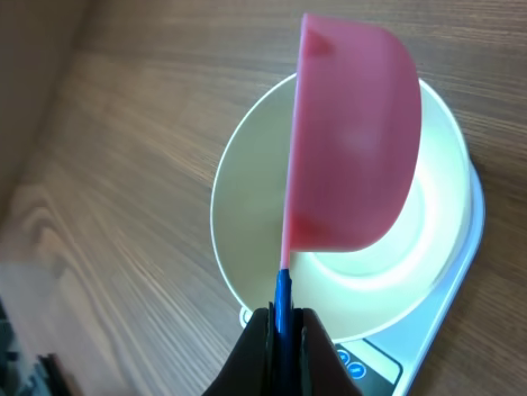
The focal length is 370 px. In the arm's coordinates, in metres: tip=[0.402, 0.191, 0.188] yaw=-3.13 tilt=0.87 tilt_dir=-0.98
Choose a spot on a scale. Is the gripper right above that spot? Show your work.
Scale: pixel (383, 357)
Spot straight below the gripper: (398, 311)
Gap right in the picture ~ -0.036 m
Gap up in the picture ~ -0.034 m
Picture right, in the arm's axes = (cos(yaw), sin(yaw)) = (cos(-3.13), sin(-3.13)) = (-1.000, -0.012)
Picture up, in the arm's axes = (-sin(yaw), cos(yaw)) = (0.012, -1.000)
Move = gap right * picture right + gap up * picture up = -0.036 * (-1.000, -0.012) + (-0.034) * (0.012, -1.000) = (0.036, 0.034) m
Target = tip + move = (0.402, 0.191) + (0.036, 0.034) = (0.438, 0.225) m
Distance to move = sqrt(0.036**2 + 0.034**2) = 0.050 m
Lined up (within 0.02 m)? 0.050 >= 0.02, so no
